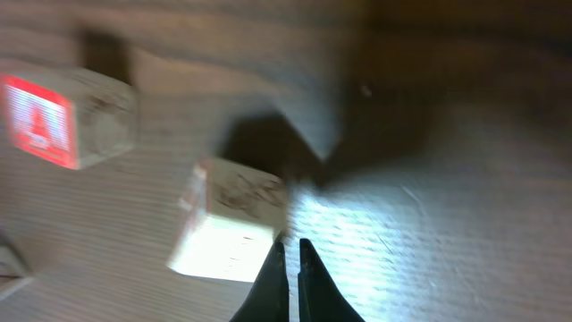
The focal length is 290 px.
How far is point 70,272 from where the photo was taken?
0.188 metres

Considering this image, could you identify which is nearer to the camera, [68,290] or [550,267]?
[550,267]

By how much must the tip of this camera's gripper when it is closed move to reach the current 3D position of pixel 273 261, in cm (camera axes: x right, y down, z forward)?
(-0.2, -0.7, -1.6)

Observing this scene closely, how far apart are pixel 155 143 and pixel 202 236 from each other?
5.5 centimetres

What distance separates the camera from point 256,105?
10.8cm

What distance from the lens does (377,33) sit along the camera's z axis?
0.290 feet

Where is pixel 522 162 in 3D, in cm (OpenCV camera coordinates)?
(7.3, 0.1, 8.8)

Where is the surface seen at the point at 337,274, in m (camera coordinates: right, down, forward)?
(0.023, 0.049, 0.124)

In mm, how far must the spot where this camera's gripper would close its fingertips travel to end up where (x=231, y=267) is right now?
22

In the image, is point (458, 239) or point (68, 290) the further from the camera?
point (68, 290)

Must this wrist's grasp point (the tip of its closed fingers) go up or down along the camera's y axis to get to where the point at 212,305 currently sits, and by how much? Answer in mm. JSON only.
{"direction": "down", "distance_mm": 44}

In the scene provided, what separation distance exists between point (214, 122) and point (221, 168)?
2.1cm

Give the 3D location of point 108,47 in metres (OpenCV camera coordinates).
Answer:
(-0.073, -0.046, 0.120)

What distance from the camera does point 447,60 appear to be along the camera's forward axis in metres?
0.085

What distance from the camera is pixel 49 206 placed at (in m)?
0.170

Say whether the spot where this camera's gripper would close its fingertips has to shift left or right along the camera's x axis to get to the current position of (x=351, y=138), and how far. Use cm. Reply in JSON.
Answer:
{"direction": "right", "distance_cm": 2.4}

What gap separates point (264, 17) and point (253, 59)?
14mm

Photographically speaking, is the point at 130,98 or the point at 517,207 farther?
the point at 130,98

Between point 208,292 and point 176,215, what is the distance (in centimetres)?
4.7

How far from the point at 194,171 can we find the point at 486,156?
0.110 metres

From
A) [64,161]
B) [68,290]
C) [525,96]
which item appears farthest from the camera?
[68,290]

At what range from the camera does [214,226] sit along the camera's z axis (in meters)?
0.094

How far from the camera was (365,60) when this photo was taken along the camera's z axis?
92mm

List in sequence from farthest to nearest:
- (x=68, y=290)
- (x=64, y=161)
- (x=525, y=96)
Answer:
(x=68, y=290) → (x=64, y=161) → (x=525, y=96)

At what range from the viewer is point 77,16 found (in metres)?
0.119

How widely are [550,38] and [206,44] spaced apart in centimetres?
10.4

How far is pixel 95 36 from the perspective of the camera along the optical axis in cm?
12.0
